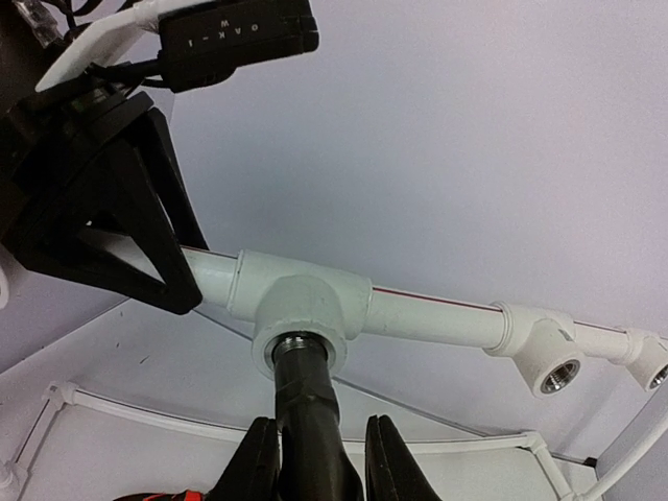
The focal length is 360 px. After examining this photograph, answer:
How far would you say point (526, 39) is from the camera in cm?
43.1

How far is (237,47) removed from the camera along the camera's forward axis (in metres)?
0.093

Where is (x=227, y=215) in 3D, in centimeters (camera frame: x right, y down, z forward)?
(-19.1, -6.8, 66.8)

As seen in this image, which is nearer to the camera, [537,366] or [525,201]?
[537,366]

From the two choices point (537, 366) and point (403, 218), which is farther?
point (403, 218)

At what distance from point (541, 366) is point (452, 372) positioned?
509 mm

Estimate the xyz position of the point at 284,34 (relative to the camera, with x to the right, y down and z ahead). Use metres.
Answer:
(-0.013, -0.065, 0.094)

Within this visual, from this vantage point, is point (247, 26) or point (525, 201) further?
point (525, 201)

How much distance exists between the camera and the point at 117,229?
0.149 meters

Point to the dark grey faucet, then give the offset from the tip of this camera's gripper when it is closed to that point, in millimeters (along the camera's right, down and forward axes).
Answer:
(306, 402), offset (-5, -9, 2)

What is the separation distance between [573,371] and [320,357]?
0.490 ft

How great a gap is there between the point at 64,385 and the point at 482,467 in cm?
73.5

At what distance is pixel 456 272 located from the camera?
0.575 m

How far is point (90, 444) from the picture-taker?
376 millimetres

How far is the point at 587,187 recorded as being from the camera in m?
0.467

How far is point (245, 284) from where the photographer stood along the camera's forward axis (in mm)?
152

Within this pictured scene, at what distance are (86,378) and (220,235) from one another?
1.219 feet

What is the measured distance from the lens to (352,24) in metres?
0.502
